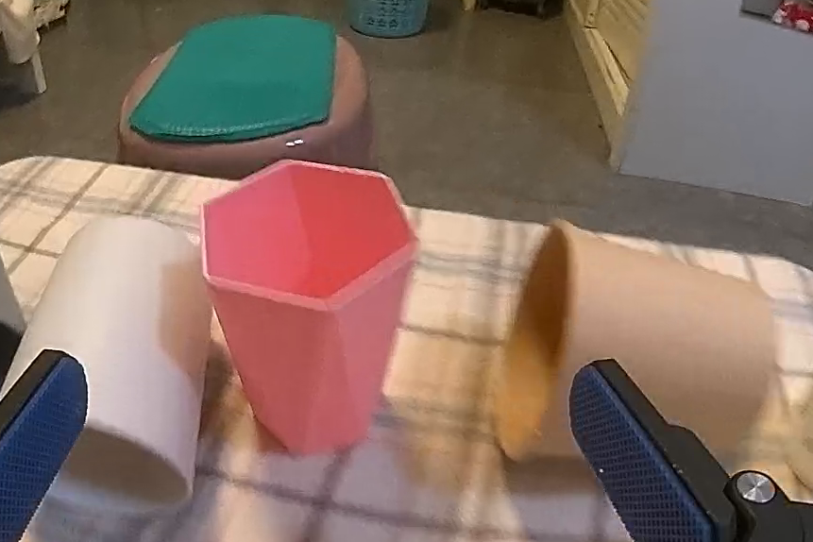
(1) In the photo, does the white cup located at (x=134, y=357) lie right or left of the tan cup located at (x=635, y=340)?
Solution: left
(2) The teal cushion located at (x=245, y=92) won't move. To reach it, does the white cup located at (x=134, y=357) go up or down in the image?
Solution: up
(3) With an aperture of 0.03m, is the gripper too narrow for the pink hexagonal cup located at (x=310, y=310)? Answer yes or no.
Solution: yes
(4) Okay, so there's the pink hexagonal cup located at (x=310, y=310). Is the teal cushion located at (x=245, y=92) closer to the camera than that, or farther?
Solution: farther
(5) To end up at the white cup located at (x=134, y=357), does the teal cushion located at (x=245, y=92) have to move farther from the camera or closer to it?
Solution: closer
